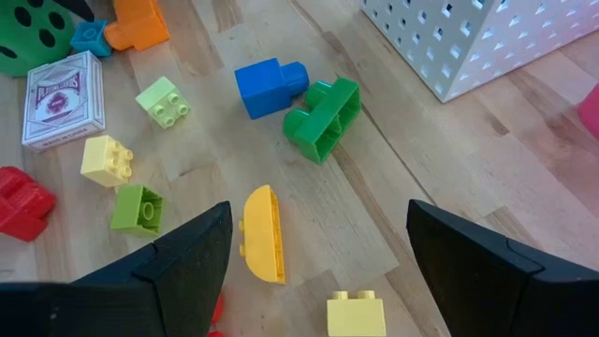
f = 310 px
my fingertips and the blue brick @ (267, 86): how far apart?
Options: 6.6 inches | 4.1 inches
6.6 inches
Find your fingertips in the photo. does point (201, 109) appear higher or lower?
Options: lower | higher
higher
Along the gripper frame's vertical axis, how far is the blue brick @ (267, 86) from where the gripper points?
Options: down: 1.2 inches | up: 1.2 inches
up: 1.2 inches
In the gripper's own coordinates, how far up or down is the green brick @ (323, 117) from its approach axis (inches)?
up: 0.4 inches
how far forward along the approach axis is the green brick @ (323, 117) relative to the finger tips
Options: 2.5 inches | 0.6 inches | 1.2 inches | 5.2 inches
5.2 inches
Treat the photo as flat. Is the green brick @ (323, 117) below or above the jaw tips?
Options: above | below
above
